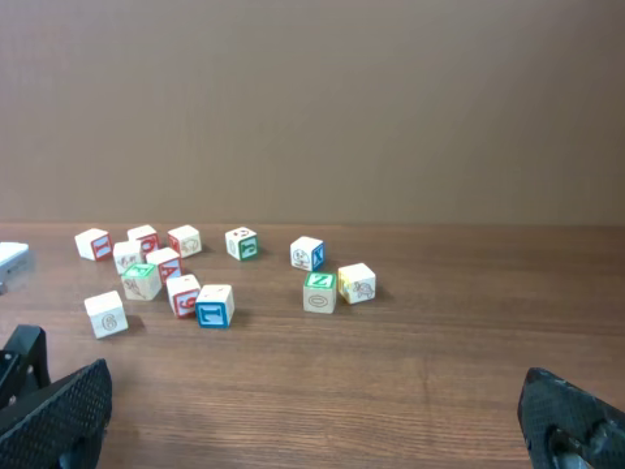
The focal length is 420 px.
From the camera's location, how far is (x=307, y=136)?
588 millimetres

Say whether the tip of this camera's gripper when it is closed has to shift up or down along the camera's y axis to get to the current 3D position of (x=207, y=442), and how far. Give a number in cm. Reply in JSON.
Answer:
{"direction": "down", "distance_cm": 11.3}

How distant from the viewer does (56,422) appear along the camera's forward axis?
76mm

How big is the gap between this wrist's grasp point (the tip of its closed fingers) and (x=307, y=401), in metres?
0.26

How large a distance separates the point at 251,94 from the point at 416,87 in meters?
0.22

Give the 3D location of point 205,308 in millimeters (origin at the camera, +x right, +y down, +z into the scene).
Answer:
(-105, 72, 413)

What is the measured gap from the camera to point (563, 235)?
586 mm

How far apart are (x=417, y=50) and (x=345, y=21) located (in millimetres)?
97

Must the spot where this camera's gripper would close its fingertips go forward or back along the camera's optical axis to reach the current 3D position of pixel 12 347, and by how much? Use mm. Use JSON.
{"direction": "forward", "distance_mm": 181}

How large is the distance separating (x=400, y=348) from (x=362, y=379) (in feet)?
0.17

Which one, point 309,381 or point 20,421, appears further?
point 309,381

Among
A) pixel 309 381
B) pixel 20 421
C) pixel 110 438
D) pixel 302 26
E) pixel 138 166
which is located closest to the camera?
pixel 20 421

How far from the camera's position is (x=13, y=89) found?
589 millimetres

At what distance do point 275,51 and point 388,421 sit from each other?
0.45m

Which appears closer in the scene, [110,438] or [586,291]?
[110,438]

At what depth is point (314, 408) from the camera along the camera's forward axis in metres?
0.33

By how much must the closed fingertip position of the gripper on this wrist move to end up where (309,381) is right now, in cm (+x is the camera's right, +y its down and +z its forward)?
(-0.3, 8.7, 25.7)

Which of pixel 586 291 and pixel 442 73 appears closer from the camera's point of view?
pixel 586 291

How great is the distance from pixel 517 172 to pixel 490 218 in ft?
0.25

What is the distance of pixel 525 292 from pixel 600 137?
26.5 centimetres

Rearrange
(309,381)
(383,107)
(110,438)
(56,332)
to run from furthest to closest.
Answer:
(383,107), (56,332), (309,381), (110,438)

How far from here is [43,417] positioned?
72 mm

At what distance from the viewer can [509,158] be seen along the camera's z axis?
1.905ft

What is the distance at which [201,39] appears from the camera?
542 millimetres

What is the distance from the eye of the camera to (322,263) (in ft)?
1.74

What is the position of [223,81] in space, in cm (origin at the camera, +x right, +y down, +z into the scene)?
(-11.9, -20.5, 56.4)

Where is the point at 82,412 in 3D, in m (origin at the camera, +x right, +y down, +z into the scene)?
(-0.046, 0.036, 0.084)
